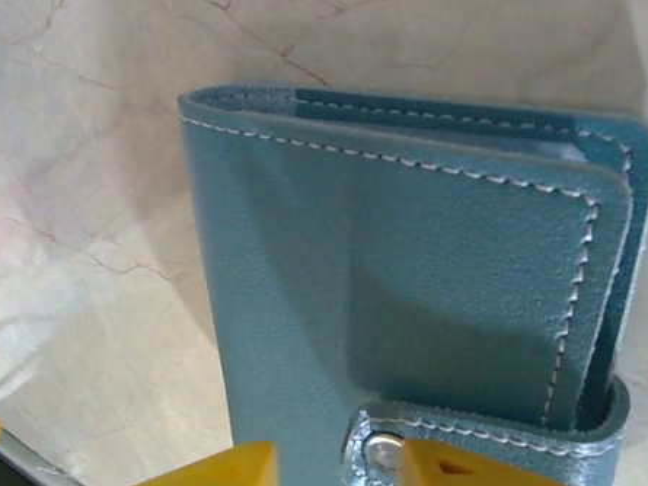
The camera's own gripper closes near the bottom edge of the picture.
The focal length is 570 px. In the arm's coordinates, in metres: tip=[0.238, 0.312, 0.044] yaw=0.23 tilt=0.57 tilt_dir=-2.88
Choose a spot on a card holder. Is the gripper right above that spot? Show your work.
Card holder: at (420, 261)
Where the gripper would land: (355, 449)
Offset right in the picture ~ 0.007 m
Offset up in the picture ~ 0.035 m
Picture right, in the arm's axes = (cos(yaw), sin(yaw)) = (cos(0.23), sin(0.23)) = (0.974, 0.228)
Picture up, in the arm's axes = (-sin(yaw), cos(yaw)) = (-0.228, 0.974)
Move = offset right * picture right + offset up * picture up = 0.007 * (0.974, 0.228) + 0.035 * (-0.228, 0.974) = (-0.001, 0.036) m
Target = tip + move = (0.238, 0.312) + (-0.001, 0.036) = (0.237, 0.348) m
Length of the move = sqrt((-0.001)**2 + 0.036**2) = 0.036 m
Lined up (within 0.02 m)? 0.036 >= 0.02, so no
